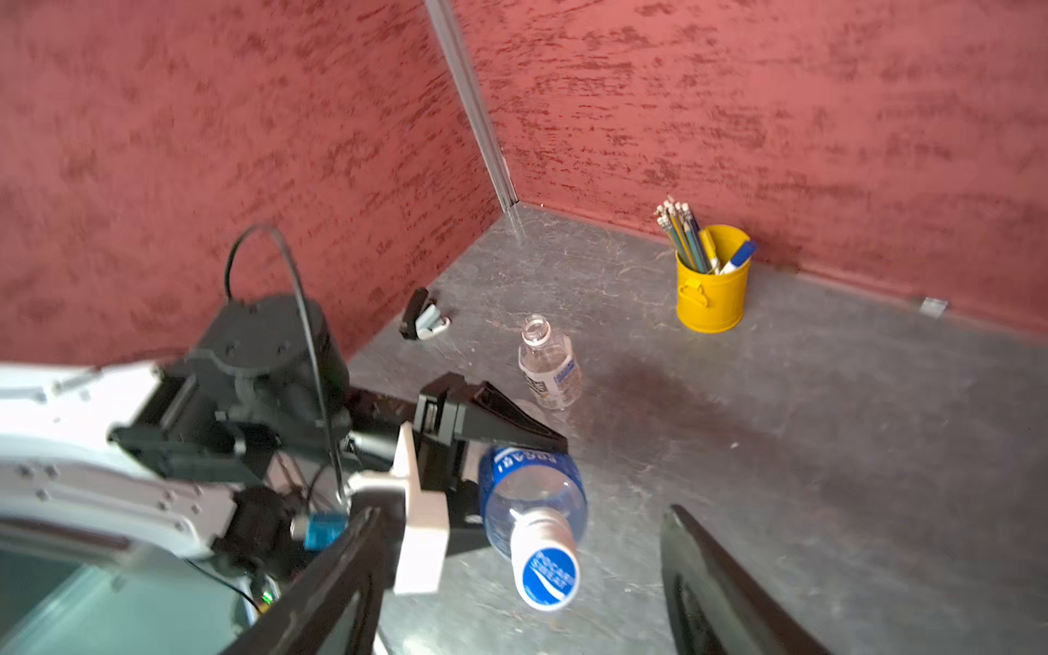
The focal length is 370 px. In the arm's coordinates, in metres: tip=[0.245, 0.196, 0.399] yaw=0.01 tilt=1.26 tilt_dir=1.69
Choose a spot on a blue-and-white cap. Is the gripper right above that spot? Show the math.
Blue-and-white cap: at (543, 558)
Going straight down, the gripper lands: below the image
Offset right in the image: about -0.017 m
Offset up in the image: about 0.014 m
Image right, in the arm's axes = (cos(yaw), sin(yaw)) = (cos(0.01), sin(0.01)) = (1.000, 0.010)
Image up, in the arm's axes = (-sin(yaw), cos(yaw)) = (-0.010, 1.000)
Move = offset right * image right + offset up * image up = -0.017 * (1.000, 0.010) + 0.014 * (-0.010, 1.000) = (-0.017, 0.014) m
Goal = tip + move = (0.245, 0.196) + (-0.017, 0.014) = (0.228, 0.210) m
Distance to move = sqrt((-0.017)^2 + 0.014^2) = 0.022 m
Lined up (within 0.02 m)? 0.022 >= 0.02, so no
